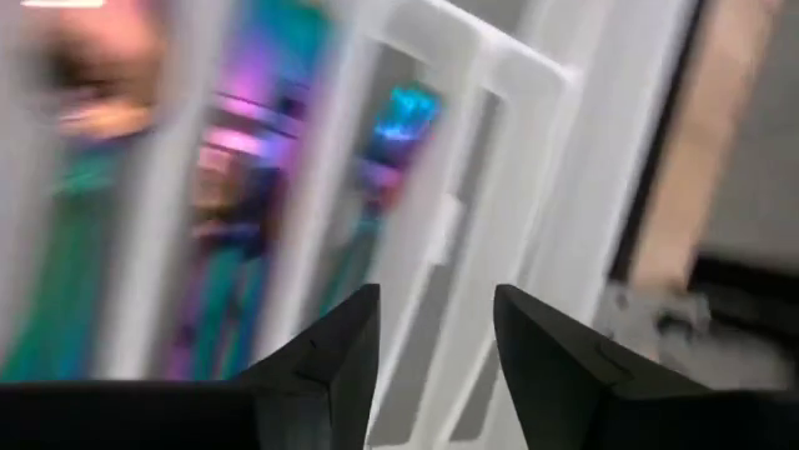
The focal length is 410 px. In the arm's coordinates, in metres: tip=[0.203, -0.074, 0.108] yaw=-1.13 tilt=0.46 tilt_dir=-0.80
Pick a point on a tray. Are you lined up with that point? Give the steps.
Tray: at (237, 211)
Going straight down, the gripper lands at: (325, 219)
Offset right in the image: about -0.044 m
Offset up in the image: about 0.008 m
Image right, in the arm's axes = (cos(yaw), sin(yaw)) = (cos(-1.13), sin(-1.13)) = (0.427, -0.904)
Image up, in the arm's axes = (-sin(yaw), cos(yaw)) = (0.904, 0.427)
Move = offset right * image right + offset up * image up = -0.044 * (0.427, -0.904) + 0.008 * (0.904, 0.427) = (-0.012, 0.043) m
New position = tip + move = (0.203, -0.074) + (-0.012, 0.043) = (0.191, -0.031) m
Length of the move = sqrt((-0.012)^2 + 0.043^2) = 0.045 m
Lined up (within 0.02 m)? 0.045 >= 0.02, so no
